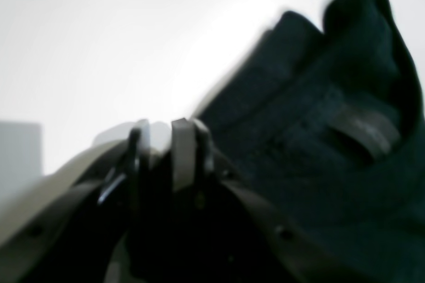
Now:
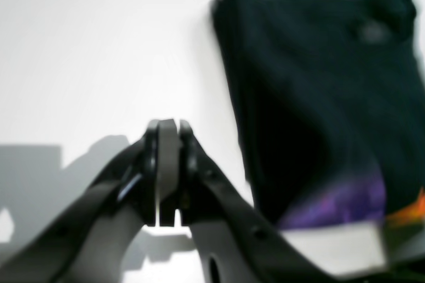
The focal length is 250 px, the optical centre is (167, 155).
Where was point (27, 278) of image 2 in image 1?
on the gripper
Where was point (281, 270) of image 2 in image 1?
on the gripper
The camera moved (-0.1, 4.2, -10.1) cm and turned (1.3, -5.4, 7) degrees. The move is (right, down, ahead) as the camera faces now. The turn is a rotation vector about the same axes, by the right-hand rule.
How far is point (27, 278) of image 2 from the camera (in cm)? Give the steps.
Match in image 1: it moves with the camera, so can't triangulate
Depth ≈ 4.8 cm
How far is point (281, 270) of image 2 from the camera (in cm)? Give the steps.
Match in image 1: it moves with the camera, so can't triangulate
Depth ≈ 5.2 cm
